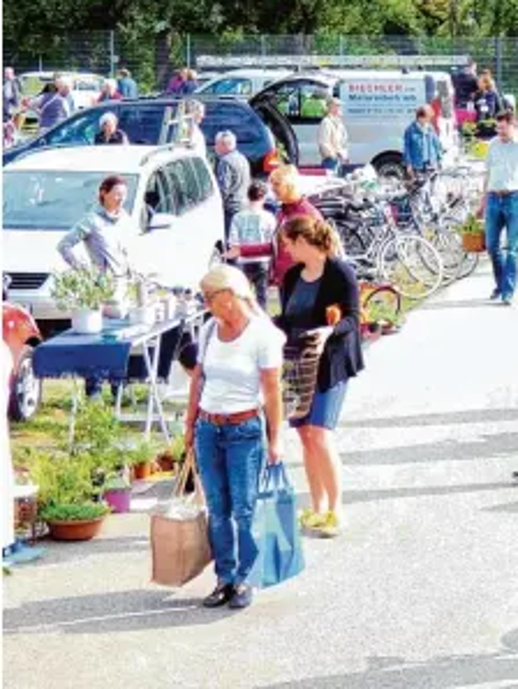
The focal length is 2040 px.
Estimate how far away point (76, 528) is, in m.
11.367
